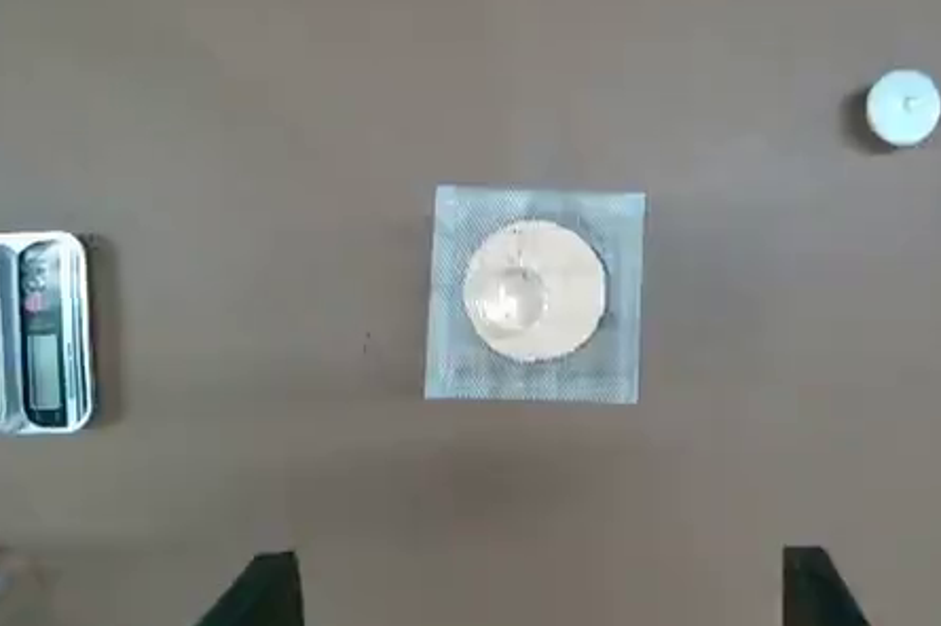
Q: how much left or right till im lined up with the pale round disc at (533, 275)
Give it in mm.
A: Left by 28 millimetres
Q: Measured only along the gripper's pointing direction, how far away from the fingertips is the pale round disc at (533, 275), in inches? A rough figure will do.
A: 13 inches
